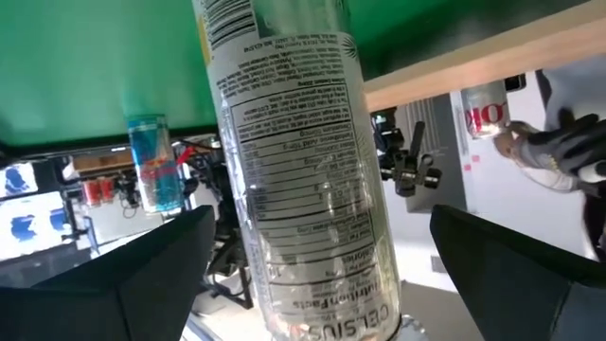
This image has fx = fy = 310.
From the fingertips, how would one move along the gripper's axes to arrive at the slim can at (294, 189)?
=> Left by 1.3cm, up by 1.6cm, back by 0.6cm.
